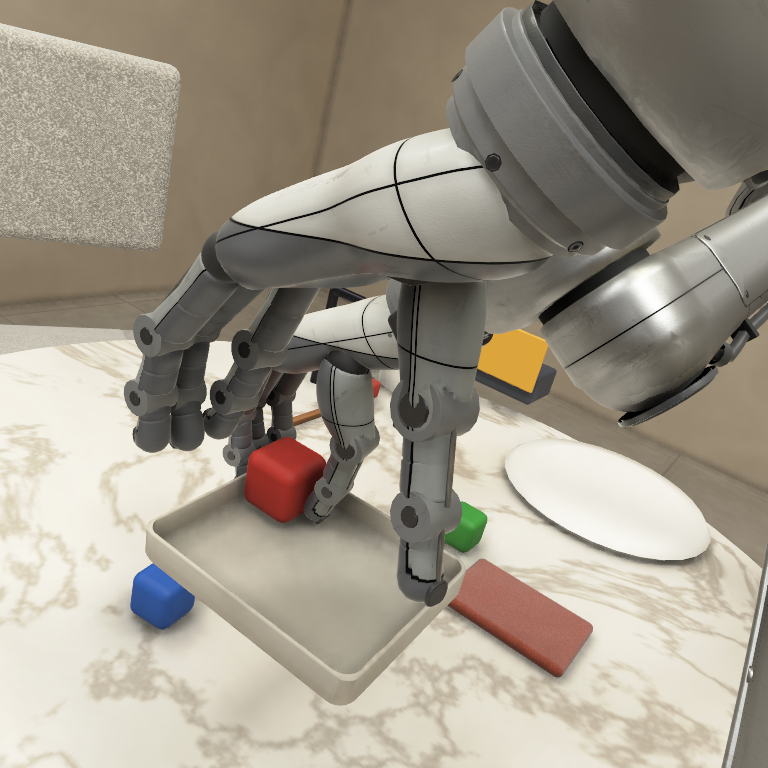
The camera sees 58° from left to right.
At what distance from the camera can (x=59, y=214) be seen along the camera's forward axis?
59.18 inches

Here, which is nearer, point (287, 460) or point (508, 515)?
point (287, 460)

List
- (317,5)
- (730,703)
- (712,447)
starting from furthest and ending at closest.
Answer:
(317,5), (712,447), (730,703)

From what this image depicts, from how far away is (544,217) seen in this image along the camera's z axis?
16.3 cm

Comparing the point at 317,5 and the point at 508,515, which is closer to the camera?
the point at 508,515

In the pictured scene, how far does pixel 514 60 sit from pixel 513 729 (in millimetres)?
524

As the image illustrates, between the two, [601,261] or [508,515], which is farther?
[508,515]

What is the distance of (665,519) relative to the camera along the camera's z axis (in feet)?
2.884

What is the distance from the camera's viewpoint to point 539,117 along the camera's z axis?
14.9 centimetres

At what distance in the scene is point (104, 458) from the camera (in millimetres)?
744

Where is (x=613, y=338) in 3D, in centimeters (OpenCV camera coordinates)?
(9.9, -2.0, 30.0)

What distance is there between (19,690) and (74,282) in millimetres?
3020

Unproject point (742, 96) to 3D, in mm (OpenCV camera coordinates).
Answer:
(72, -58, 140)

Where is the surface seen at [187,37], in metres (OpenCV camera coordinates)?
(-0.887, -1.564, 3.124)

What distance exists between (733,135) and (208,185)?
3685 mm

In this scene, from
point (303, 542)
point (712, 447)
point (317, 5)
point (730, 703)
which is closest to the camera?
point (303, 542)

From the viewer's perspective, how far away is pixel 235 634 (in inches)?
22.16

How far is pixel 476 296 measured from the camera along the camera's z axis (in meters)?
0.224

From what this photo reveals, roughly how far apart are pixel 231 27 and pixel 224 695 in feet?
11.266

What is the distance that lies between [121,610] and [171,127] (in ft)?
4.139

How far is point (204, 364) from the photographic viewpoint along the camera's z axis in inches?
11.48

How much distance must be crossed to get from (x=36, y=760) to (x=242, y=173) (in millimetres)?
3598

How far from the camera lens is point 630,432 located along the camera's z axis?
3.360m
